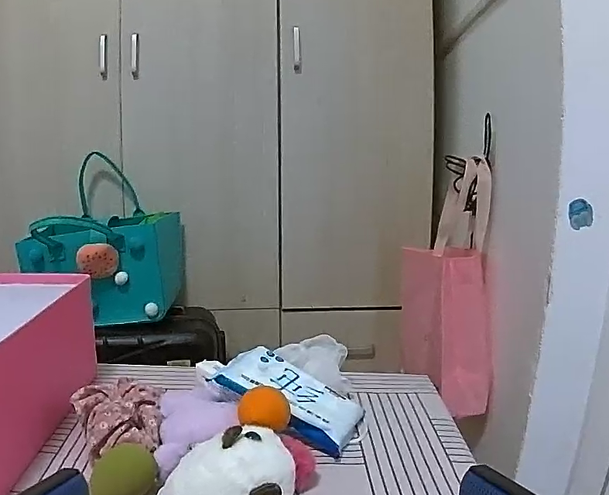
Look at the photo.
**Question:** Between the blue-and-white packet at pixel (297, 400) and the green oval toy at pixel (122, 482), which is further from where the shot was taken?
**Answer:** blue-and-white packet

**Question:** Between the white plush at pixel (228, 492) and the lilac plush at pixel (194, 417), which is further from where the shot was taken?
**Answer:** lilac plush

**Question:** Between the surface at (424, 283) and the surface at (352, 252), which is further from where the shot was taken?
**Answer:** surface at (352, 252)

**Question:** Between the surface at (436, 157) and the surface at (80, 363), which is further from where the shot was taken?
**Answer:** surface at (436, 157)

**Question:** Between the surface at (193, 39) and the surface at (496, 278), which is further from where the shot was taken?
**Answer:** surface at (193, 39)

